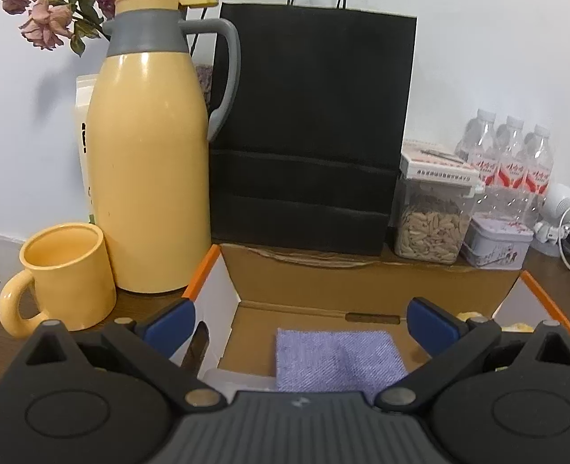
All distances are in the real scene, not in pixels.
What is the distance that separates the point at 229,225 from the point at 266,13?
29.5cm

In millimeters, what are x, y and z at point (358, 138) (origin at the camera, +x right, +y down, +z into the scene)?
(92, -117, 401)

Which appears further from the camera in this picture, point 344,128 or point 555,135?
point 555,135

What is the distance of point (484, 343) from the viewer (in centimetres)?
7.6

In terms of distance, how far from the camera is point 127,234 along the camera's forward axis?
31.2 centimetres

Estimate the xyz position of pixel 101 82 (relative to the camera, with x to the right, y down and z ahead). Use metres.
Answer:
(-0.183, -0.143, 0.268)

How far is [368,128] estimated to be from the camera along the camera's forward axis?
0.393 metres

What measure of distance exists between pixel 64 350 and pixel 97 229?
276 mm

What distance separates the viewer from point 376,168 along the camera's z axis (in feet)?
1.352

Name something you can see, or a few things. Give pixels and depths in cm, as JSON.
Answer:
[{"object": "open cardboard box", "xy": [367, 284], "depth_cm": 31.6}, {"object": "purple fabric pouch", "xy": [340, 360], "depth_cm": 23.5}, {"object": "tin", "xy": [496, 242], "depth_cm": 41.7}, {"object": "black paper bag", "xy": [313, 125], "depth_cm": 40.5}, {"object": "yellow thermos", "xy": [148, 157], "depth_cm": 28.9}, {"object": "seed jar", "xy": [434, 215], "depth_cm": 41.8}]

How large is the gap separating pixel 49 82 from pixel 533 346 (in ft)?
2.547

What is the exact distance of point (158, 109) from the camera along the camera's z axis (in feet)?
0.912

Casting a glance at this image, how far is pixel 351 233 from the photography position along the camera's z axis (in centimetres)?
45.0

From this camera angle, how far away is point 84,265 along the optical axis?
0.870ft

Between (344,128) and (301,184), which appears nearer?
(344,128)

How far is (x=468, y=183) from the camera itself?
1.193ft

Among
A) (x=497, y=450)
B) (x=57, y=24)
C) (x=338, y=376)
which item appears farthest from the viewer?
(x=57, y=24)

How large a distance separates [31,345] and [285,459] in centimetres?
7.6
